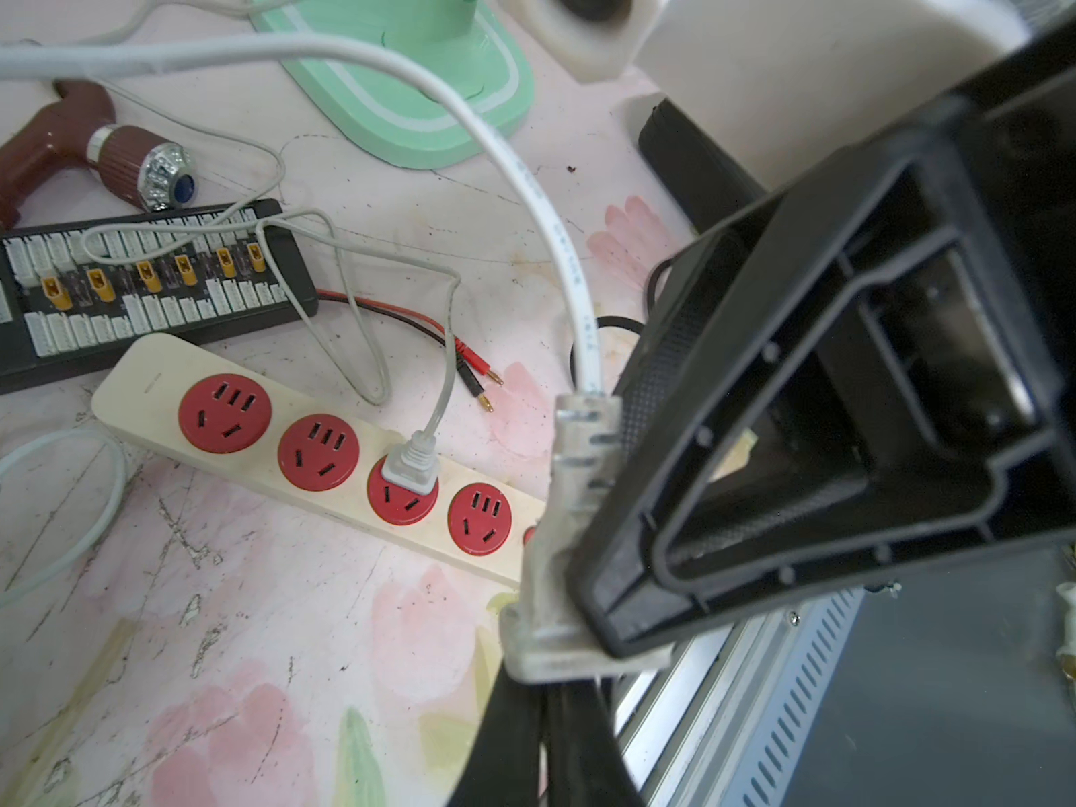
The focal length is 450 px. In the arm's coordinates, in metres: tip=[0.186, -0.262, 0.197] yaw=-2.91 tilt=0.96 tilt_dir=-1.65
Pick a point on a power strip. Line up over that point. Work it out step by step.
Power strip: pixel (155, 399)
Where the gripper would land: (543, 649)
Gap right in the image ≈ -0.130 m
Gap up in the image ≈ 0.090 m
Image right, in the arm's axes = (cos(yaw), sin(yaw)) = (cos(-2.91), sin(-2.91)) = (-0.973, -0.230)
Image up, in the arm's axes = (-sin(yaw), cos(yaw)) = (0.230, -0.973)
Move = gap right · image right + gap up · image up = -0.130 · (-0.973, -0.230) + 0.090 · (0.230, -0.973) = (0.147, -0.058) m
Target = tip + move = (0.186, -0.262) + (0.147, -0.058) = (0.333, -0.320) m
Distance to move = √(0.147² + (-0.058)²) = 0.158 m
Lined up already (within 0.02 m)? 0.158 ≥ 0.02, so no
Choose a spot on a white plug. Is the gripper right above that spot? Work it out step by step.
White plug: pixel (410, 469)
Where the gripper would land: (543, 649)
Gap right in the image ≈ -0.016 m
Gap up in the image ≈ 0.068 m
Image right, in the arm's axes = (cos(yaw), sin(yaw)) = (cos(-2.91), sin(-2.91)) = (-0.973, -0.230)
Image up, in the arm's axes = (-sin(yaw), cos(yaw)) = (0.230, -0.973)
Move = gap right · image right + gap up · image up = -0.016 · (-0.973, -0.230) + 0.068 · (0.230, -0.973) = (0.031, -0.062) m
Target = tip + move = (0.186, -0.262) + (0.031, -0.062) = (0.217, -0.324) m
Distance to move = √(0.031² + (-0.062)²) = 0.069 m
Lined up (within 0.02 m)? 0.069 ≥ 0.02, so no
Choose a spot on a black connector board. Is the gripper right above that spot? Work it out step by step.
Black connector board: pixel (47, 315)
Where the gripper would land: (543, 649)
Gap right in the image ≈ -0.183 m
Gap up in the image ≈ 0.124 m
Image right, in the arm's axes = (cos(yaw), sin(yaw)) = (cos(-2.91), sin(-2.91)) = (-0.973, -0.230)
Image up, in the arm's axes = (-sin(yaw), cos(yaw)) = (0.230, -0.973)
Move = gap right · image right + gap up · image up = -0.183 · (-0.973, -0.230) + 0.124 · (0.230, -0.973) = (0.207, -0.079) m
Target = tip + move = (0.186, -0.262) + (0.207, -0.079) = (0.393, -0.341) m
Distance to move = √(0.207² + (-0.079)²) = 0.222 m
Lined up (within 0.02 m)? 0.222 ≥ 0.02, so no
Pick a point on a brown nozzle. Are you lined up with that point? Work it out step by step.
Brown nozzle: pixel (69, 136)
Where the gripper would land: (543, 649)
Gap right in the image ≈ -0.200 m
Gap up in the image ≈ 0.214 m
Image right, in the arm's axes = (cos(yaw), sin(yaw)) = (cos(-2.91), sin(-2.91)) = (-0.973, -0.230)
Image up, in the arm's axes = (-sin(yaw), cos(yaw)) = (0.230, -0.973)
Move = gap right · image right + gap up · image up = -0.200 · (-0.973, -0.230) + 0.214 · (0.230, -0.973) = (0.244, -0.162) m
Target = tip + move = (0.186, -0.262) + (0.244, -0.162) = (0.430, -0.424) m
Distance to move = √(0.244² + (-0.162)²) = 0.293 m
Lined up (within 0.02 m)? 0.293 ≥ 0.02, so no
